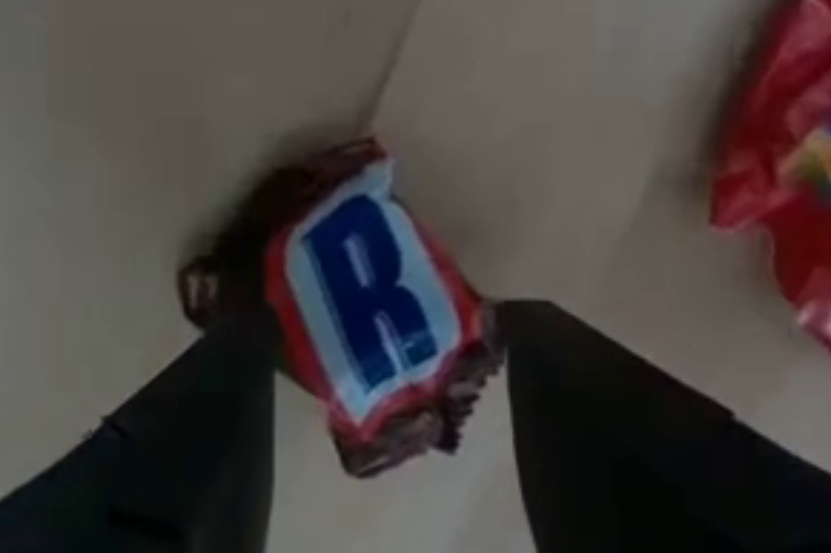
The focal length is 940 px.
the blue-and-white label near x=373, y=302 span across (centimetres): 1.8
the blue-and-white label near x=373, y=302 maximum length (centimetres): 2.7
